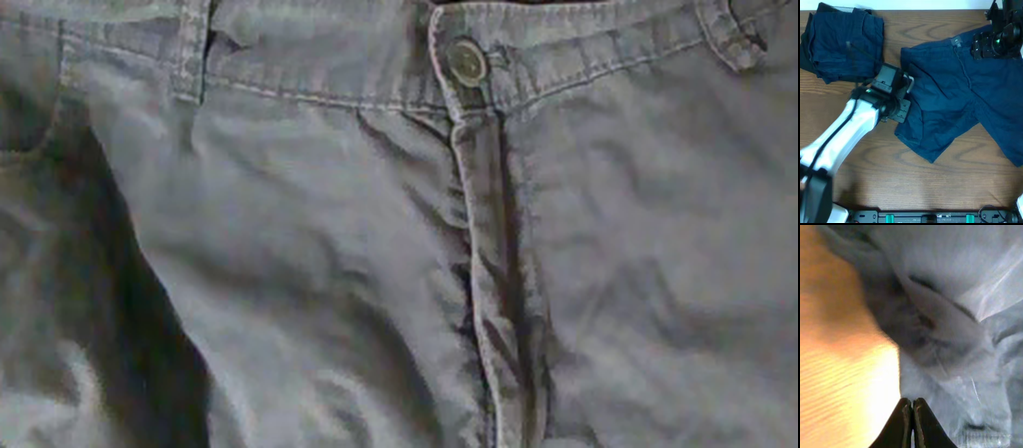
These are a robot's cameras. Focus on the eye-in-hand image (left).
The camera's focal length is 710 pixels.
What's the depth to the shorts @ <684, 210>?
9.7 inches
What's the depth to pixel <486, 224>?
10.2 inches
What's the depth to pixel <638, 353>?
9.8 inches
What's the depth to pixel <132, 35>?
12.6 inches
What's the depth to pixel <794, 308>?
9.2 inches
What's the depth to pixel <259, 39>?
11.7 inches
